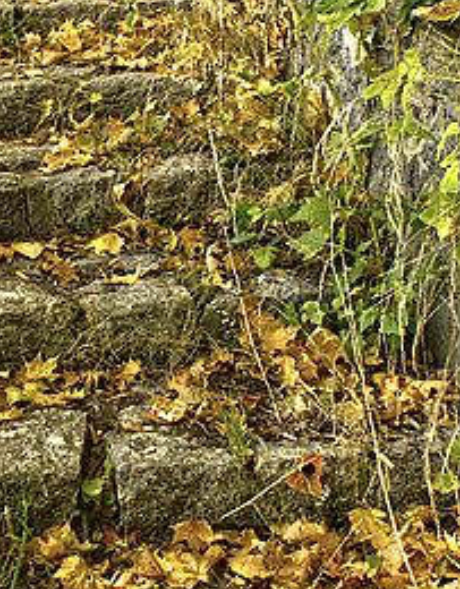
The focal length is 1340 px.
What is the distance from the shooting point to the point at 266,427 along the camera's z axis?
3032mm

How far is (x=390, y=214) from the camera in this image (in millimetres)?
3263

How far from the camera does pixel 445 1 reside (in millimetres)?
2856

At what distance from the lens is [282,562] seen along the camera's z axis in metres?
2.77

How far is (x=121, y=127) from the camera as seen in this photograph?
3.84 metres

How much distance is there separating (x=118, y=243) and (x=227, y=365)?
0.51 metres

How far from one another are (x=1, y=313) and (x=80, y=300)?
0.65 feet

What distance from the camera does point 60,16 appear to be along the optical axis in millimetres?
4360

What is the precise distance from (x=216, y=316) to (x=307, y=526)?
2.08 ft

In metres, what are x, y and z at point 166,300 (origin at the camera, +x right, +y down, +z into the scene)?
(-0.15, 0.01, 3.24)

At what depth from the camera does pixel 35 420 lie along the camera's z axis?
299cm

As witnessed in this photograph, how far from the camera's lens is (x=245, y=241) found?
11.5 ft

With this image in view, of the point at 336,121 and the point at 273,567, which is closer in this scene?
the point at 273,567

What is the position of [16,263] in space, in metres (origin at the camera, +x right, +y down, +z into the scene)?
(-0.55, -0.08, 3.46)

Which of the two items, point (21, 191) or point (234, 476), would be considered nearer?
point (234, 476)

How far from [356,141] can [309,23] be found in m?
0.31

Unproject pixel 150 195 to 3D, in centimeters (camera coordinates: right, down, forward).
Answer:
(-21, -26, 358)

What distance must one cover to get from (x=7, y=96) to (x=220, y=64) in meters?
0.64

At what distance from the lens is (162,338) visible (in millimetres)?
3244

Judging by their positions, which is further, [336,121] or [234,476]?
[336,121]

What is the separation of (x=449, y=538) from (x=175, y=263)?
1.06m
